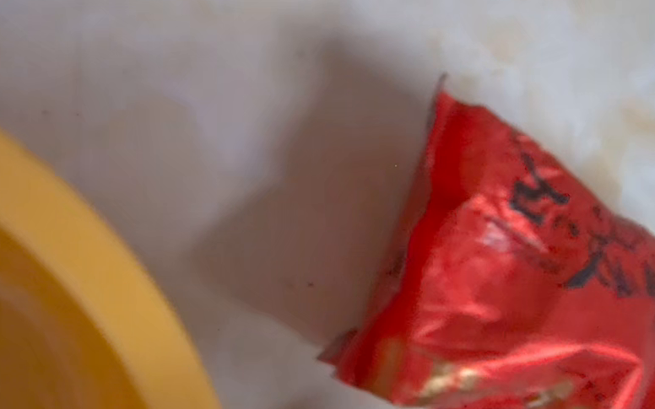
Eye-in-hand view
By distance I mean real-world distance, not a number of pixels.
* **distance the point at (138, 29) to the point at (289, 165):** 0.04 meters
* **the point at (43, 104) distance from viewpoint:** 0.10 meters
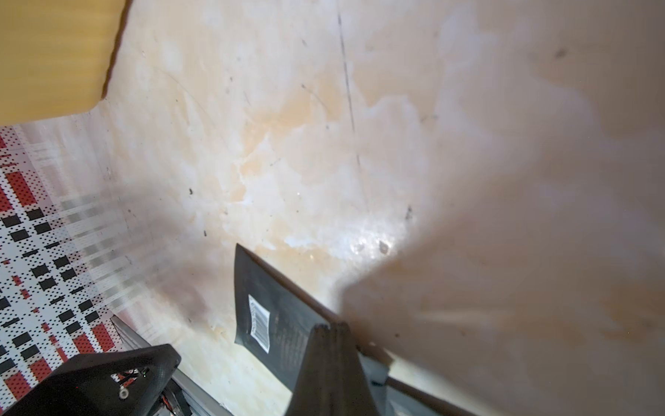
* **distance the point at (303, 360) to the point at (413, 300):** 0.04 meters
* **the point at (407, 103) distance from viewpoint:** 0.06 meters
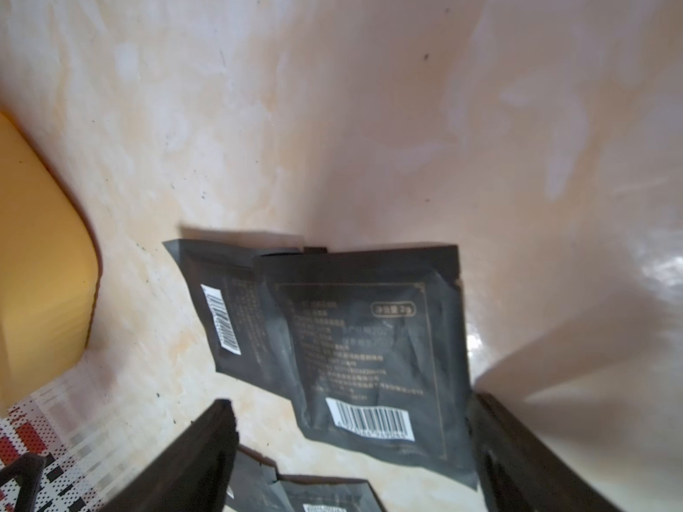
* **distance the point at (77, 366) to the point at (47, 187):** 0.26 meters
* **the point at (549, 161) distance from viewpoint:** 0.07 meters
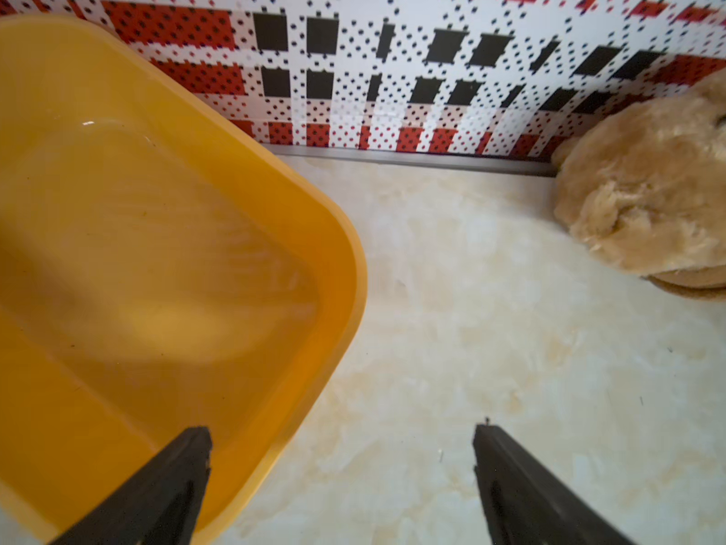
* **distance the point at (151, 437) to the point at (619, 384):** 0.31 meters
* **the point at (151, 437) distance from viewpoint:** 0.17 meters
